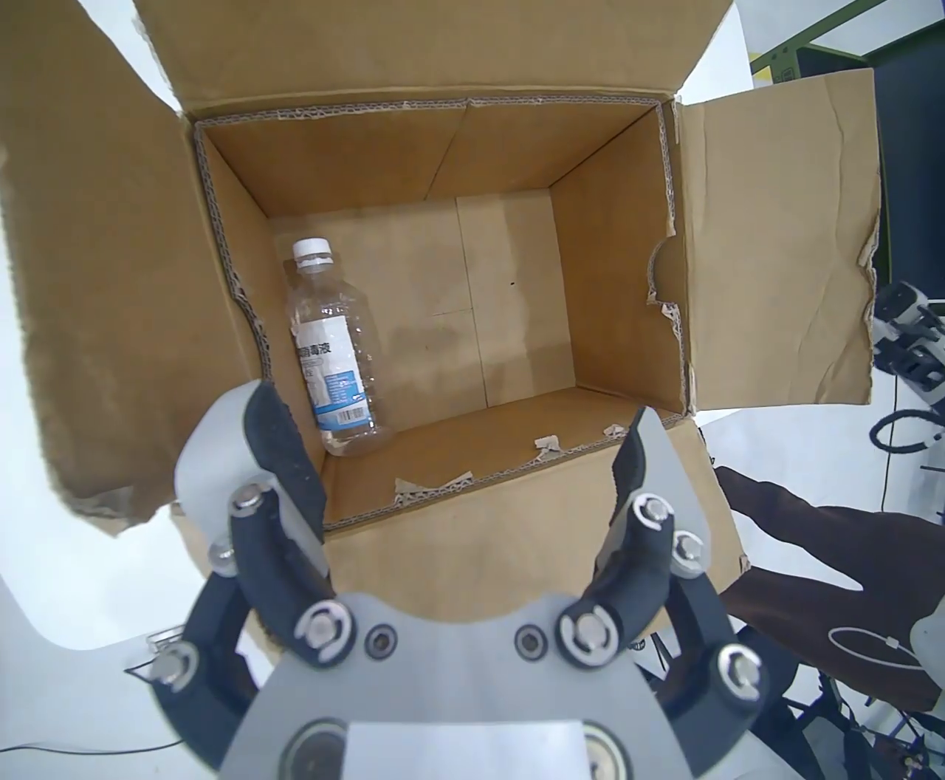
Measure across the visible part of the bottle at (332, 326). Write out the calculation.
Actual size ≈ 18.9 cm
Edge pixels: (311, 238), (364, 453)
Size in pixels = √((364 − 311)² + (453 − 238)²) = 221 px
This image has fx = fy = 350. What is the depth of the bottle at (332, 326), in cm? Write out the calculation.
Distance = focal length × actual size / size in pixels = 350 × 18.9 / 221 = 29.9 cm
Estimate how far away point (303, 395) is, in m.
0.286
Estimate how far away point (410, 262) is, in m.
0.352
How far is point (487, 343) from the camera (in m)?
0.384
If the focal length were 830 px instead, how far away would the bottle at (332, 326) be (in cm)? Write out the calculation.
Distance = focal length × actual size / size in pixels = 830 × 18.9 / 221 = 71.0 cm
